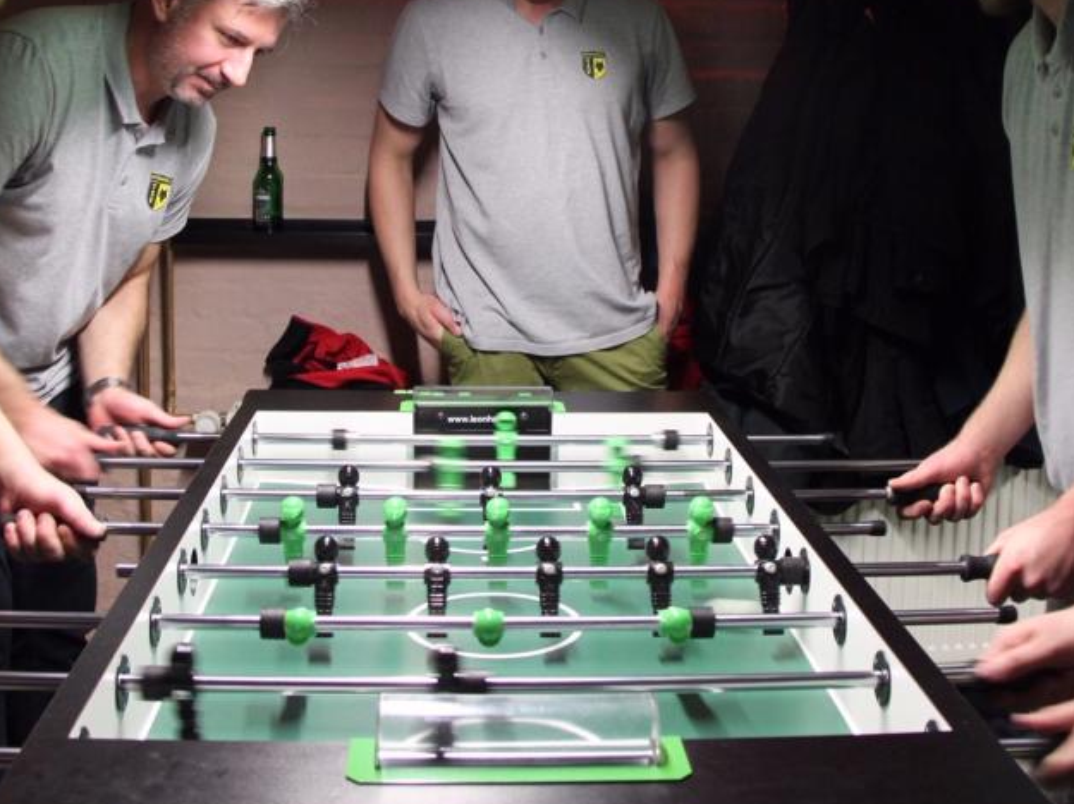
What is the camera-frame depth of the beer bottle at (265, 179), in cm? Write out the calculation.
Edges: (268, 125), (267, 232)
Physical size across the view ≈ 28.5 cm
Size in the image = √((268 - 267)² + (232 - 125)²) = 107 px
Focal length ≈ 1470 px
Distance = focal length × physical size / size in the image = 1470 × 28.5 / 107 = 391.5 cm
